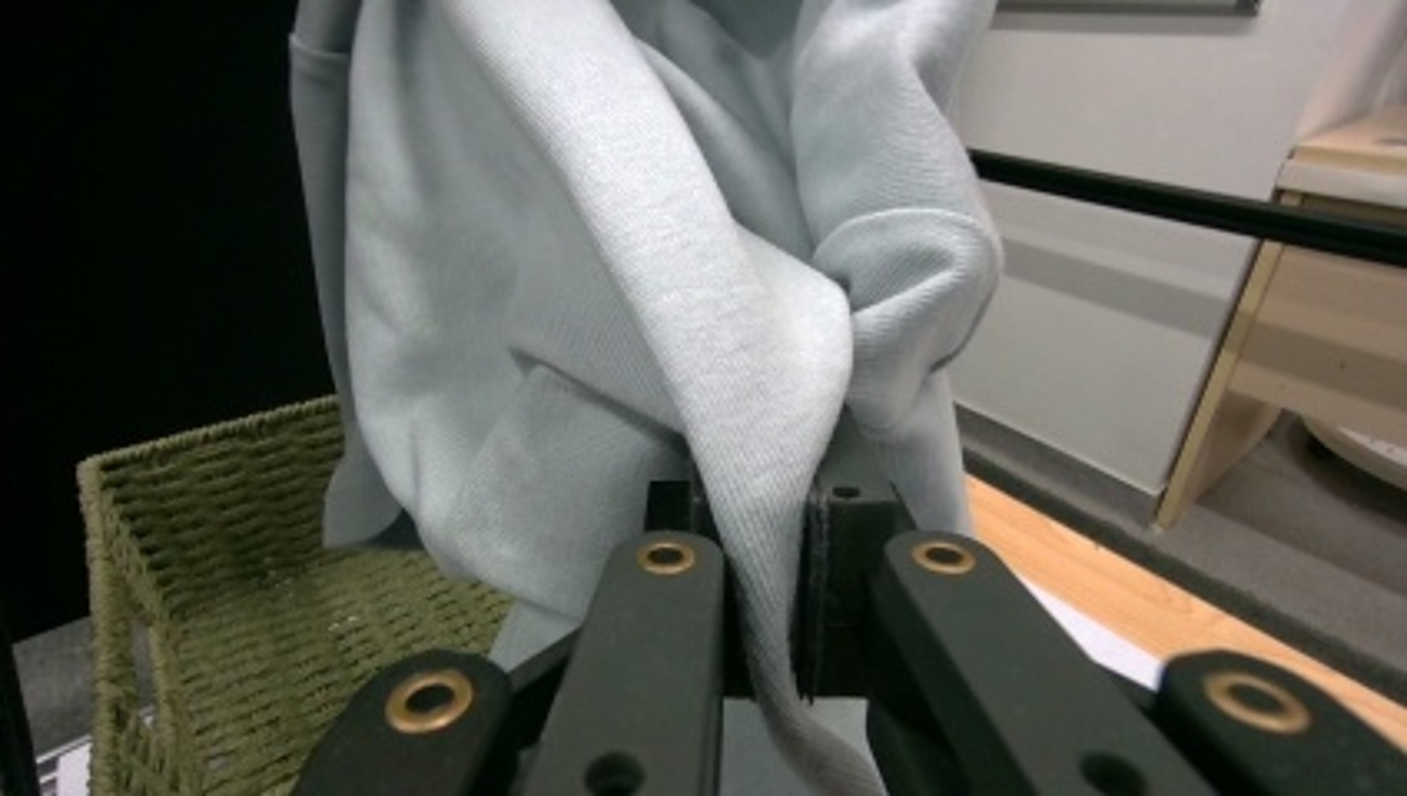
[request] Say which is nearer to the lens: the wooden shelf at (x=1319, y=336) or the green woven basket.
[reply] green woven basket
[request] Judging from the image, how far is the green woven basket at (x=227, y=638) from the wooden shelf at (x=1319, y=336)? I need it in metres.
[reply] 1.502
